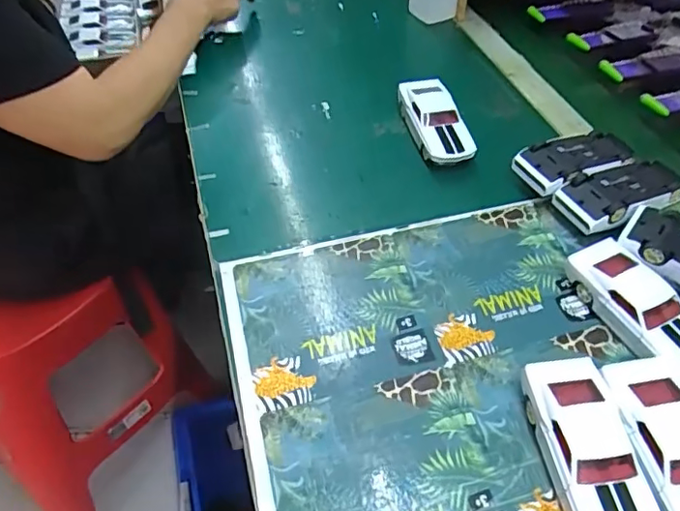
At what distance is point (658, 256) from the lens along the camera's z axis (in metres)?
0.448

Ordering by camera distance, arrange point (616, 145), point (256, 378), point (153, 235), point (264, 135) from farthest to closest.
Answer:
1. point (153, 235)
2. point (264, 135)
3. point (616, 145)
4. point (256, 378)

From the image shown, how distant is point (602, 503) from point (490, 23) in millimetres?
622

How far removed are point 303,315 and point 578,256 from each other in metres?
0.232

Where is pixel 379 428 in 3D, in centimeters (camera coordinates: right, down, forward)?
(2.8, 12.0, 39.2)

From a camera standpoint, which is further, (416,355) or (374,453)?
(416,355)

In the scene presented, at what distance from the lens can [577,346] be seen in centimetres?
43.3

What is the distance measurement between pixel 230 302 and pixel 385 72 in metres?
0.490

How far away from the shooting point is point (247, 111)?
64.8 centimetres

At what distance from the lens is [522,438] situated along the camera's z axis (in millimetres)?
384

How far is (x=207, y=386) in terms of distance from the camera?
109.5 cm

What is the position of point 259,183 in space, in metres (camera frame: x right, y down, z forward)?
(-0.081, -0.073, 0.561)

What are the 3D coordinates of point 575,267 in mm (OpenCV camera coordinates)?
(193, 10, 451)

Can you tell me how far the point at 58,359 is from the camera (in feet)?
2.605

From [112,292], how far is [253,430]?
492 mm

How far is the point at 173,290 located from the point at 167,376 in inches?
7.38

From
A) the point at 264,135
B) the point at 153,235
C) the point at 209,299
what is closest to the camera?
the point at 264,135

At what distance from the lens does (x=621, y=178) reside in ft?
1.649

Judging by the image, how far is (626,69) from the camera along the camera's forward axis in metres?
0.651

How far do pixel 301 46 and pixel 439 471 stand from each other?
0.635 m

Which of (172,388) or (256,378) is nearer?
(256,378)

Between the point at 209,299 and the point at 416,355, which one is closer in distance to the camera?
the point at 416,355

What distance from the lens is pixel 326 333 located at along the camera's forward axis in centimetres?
44.4
